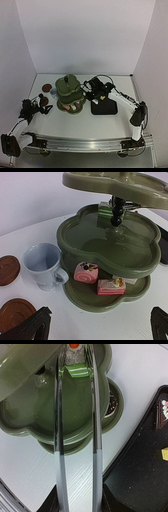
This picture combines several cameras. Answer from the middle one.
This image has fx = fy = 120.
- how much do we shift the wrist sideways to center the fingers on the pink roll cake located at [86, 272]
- left by 3.5 cm
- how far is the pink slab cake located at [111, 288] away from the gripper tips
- 17.9 cm
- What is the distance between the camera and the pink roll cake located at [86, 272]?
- 27.5 cm
